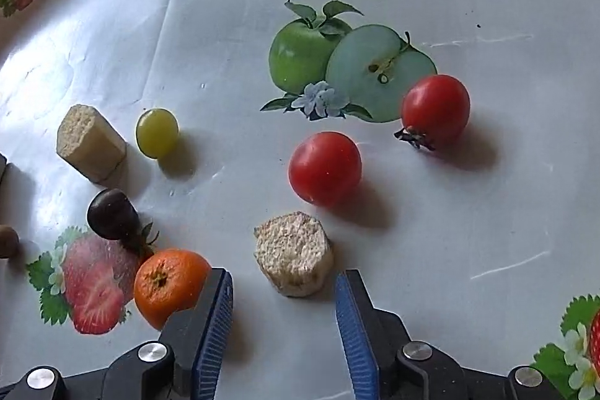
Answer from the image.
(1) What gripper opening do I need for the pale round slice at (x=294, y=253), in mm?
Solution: 27 mm
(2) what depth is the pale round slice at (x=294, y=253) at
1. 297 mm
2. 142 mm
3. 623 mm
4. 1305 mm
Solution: 2
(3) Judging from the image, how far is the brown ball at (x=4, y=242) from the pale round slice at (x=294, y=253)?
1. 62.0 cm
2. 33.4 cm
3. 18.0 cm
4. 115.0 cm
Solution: 3
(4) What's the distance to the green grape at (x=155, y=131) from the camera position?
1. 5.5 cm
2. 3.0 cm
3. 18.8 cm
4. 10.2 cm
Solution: 3
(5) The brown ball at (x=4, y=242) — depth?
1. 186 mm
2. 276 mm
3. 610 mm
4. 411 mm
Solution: 1
